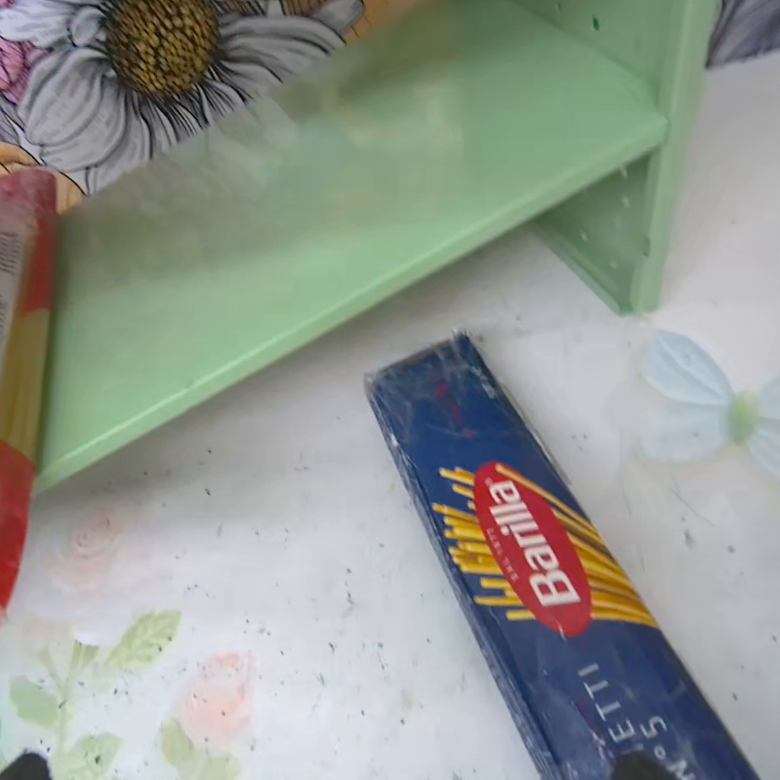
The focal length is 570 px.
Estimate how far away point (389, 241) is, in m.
0.255
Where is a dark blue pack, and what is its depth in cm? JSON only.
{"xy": [602, 695], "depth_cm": 21.8}
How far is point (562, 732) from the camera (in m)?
0.220
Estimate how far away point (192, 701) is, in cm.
31.5
